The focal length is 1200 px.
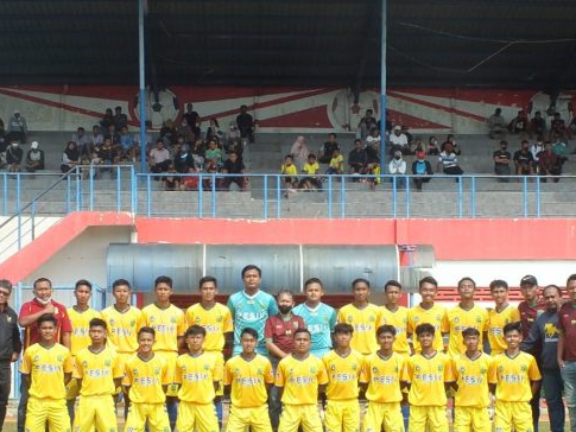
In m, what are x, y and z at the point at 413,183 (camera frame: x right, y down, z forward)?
(2.77, -0.72, 26.43)

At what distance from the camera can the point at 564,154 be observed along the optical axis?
2912 centimetres

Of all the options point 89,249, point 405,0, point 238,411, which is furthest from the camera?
point 405,0

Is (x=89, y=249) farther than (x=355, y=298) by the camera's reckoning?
Yes

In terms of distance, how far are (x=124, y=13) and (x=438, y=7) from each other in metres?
7.31

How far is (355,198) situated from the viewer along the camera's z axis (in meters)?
25.0

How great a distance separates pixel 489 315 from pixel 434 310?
643 millimetres

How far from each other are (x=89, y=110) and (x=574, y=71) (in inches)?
503

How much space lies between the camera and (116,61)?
3047 centimetres

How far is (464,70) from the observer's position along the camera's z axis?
31.3 metres

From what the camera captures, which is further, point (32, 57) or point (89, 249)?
point (32, 57)

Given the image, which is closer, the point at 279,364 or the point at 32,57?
the point at 279,364

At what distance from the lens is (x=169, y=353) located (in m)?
13.4

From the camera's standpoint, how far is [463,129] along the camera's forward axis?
32434 millimetres

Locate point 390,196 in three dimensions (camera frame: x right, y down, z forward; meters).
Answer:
(2.14, -0.41, 25.16)

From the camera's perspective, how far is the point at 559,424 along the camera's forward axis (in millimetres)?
12863

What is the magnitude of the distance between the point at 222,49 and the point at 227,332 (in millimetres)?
16873

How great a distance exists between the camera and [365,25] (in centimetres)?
2850

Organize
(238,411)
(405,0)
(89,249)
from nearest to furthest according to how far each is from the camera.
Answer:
(238,411) < (89,249) < (405,0)

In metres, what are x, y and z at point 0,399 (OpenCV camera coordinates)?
(-3.01, 1.92, 12.54)

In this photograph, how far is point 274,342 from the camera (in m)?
13.3

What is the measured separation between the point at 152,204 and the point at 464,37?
969cm

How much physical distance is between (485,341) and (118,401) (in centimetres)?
626
